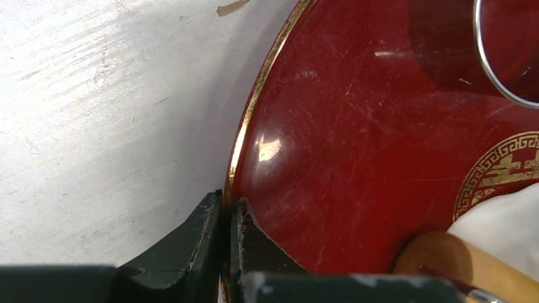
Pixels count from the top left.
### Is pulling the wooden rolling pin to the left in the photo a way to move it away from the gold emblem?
yes

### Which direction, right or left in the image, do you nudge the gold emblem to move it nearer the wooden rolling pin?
left

